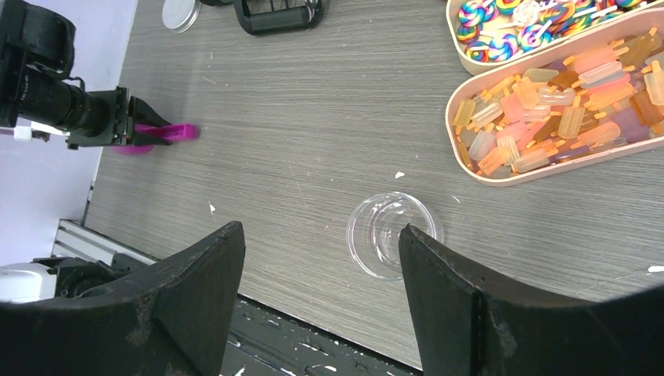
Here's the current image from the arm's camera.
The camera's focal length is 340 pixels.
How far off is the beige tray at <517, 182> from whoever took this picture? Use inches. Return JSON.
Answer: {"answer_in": 12.1}
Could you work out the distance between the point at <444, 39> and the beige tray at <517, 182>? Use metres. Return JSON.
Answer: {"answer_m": 0.177}
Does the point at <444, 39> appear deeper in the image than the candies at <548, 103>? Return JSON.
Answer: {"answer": true}
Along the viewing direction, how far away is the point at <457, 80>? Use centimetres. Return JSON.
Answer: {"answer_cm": 35.8}
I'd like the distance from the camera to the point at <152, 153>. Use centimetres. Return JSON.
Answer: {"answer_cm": 57.8}
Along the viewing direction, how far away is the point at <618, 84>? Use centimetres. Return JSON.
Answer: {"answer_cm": 27.4}
